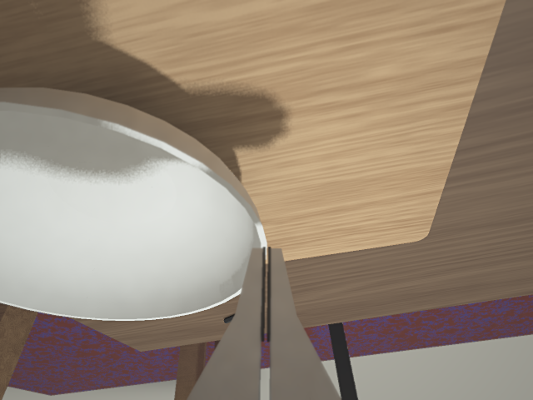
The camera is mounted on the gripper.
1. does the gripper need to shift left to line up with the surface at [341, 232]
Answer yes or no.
no
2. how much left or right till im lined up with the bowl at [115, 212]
left by 4.0 inches
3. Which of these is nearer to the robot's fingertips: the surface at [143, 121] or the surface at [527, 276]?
the surface at [143, 121]
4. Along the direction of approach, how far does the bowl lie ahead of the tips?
around 2.6 inches
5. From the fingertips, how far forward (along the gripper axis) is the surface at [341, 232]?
around 3.1 inches
